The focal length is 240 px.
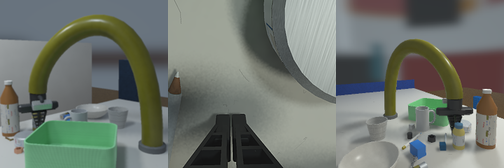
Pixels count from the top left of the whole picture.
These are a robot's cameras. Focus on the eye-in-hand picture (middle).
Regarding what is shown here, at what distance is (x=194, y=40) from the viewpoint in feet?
0.41

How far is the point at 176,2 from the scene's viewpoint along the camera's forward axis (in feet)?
0.39

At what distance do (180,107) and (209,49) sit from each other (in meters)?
0.04

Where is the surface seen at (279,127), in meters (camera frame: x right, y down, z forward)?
(0.017, 0.027, 0.149)

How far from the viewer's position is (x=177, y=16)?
0.393ft

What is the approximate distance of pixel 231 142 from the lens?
151 mm

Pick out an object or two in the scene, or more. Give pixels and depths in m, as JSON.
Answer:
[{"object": "can", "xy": [327, 46], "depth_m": 0.096}, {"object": "pen", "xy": [169, 123], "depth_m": 0.133}]

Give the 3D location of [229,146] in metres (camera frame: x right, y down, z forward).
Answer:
(-0.011, 0.030, 0.114)

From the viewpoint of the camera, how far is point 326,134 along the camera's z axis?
15.3cm

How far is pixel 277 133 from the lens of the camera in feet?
0.49

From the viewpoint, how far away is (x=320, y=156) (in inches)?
6.28

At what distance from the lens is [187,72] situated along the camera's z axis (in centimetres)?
13.2
